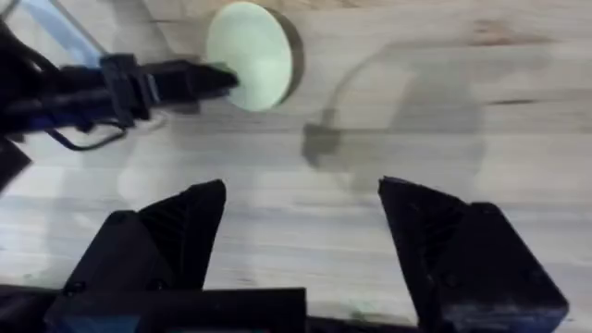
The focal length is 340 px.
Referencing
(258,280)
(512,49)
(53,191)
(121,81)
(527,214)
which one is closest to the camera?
(121,81)

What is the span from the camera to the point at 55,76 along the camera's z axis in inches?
12.16

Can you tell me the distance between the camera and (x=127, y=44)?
1.371 feet

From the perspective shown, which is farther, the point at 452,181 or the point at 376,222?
the point at 376,222

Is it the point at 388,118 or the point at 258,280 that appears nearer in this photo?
the point at 388,118

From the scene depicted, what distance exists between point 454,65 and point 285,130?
19.8cm

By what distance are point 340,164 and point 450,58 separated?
16.3 cm

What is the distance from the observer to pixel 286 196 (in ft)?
1.382

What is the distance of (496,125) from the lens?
14.21 inches

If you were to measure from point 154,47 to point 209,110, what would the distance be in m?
0.101

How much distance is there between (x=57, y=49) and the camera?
1.430 feet

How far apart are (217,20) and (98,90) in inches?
5.87

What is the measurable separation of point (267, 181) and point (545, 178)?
0.309 metres

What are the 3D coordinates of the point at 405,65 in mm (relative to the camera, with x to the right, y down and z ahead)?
(114, -104, 366)

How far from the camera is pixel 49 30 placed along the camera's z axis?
0.957ft

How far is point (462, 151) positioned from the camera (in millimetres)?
372

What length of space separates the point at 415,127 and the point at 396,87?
49 millimetres

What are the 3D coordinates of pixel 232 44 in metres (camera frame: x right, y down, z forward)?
(-0.077, -0.133, 0.385)

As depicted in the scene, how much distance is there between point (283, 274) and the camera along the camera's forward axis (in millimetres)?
445

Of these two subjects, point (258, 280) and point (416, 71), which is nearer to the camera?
point (416, 71)

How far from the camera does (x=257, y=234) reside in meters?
0.440

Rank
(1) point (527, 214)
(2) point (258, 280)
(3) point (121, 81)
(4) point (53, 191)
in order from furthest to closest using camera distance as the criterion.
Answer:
(4) point (53, 191), (2) point (258, 280), (1) point (527, 214), (3) point (121, 81)

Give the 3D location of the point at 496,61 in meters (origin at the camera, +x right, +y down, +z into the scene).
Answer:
(0.203, -0.104, 0.350)
